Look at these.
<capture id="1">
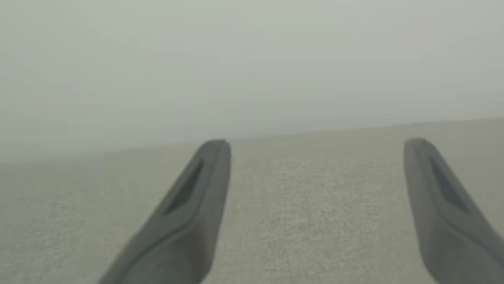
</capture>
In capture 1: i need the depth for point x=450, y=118 651 mm
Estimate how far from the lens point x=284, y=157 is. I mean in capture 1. 408 mm
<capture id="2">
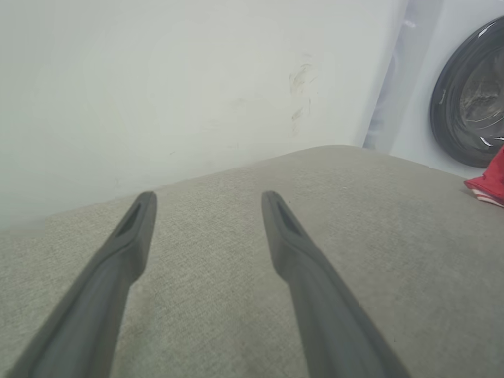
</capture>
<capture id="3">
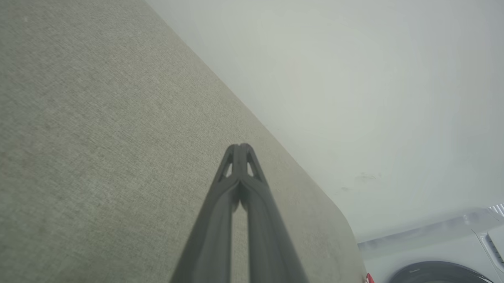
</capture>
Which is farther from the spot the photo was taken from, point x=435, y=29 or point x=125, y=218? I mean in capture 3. point x=435, y=29
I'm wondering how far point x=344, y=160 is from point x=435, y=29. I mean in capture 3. 471 mm
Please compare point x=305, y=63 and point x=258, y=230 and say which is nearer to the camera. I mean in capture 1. point x=258, y=230
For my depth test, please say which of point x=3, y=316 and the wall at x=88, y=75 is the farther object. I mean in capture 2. the wall at x=88, y=75
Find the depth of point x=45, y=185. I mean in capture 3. 129 mm
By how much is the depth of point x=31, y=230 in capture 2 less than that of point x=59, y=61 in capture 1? 362 mm
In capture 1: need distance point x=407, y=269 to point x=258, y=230 106 mm
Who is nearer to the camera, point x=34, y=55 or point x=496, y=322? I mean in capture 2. point x=496, y=322
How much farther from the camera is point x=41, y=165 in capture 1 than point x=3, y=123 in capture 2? 156 mm
